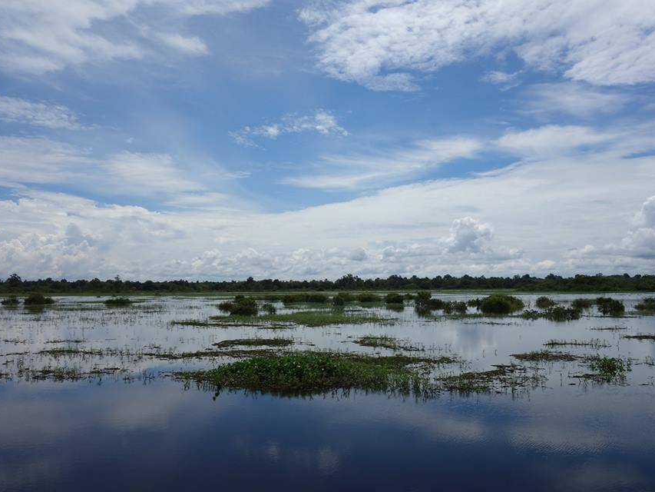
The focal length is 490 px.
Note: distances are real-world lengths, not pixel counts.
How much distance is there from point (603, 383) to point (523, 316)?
23.4 m

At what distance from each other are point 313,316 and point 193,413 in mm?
24936

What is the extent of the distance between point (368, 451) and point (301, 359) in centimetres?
603

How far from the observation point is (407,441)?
10665mm

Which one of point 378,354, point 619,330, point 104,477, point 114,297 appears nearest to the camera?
point 104,477

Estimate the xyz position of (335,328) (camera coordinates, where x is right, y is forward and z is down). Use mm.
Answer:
(479, 30403, 5178)

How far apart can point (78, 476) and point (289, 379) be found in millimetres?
6841

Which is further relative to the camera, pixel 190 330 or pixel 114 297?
pixel 114 297

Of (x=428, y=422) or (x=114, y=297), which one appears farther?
(x=114, y=297)

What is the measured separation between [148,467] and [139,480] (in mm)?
540

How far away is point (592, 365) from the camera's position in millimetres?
17847

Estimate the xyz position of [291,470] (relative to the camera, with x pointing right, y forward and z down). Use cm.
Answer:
(-70, 938, 433)

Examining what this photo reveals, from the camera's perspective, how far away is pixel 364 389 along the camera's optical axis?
48.2ft

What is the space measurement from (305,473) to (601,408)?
8508 millimetres

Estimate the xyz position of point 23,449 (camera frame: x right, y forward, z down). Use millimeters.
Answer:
(-6456, 10325, 4321)

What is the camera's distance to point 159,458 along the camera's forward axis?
9887 millimetres

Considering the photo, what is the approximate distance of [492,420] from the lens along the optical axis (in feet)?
39.1

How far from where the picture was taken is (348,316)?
37.9 m

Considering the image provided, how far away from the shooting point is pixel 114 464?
956 cm

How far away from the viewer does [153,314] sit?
134ft

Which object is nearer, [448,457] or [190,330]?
[448,457]

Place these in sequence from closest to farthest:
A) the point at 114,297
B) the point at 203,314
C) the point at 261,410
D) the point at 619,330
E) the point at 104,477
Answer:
the point at 104,477 < the point at 261,410 < the point at 619,330 < the point at 203,314 < the point at 114,297

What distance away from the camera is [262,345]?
23067mm
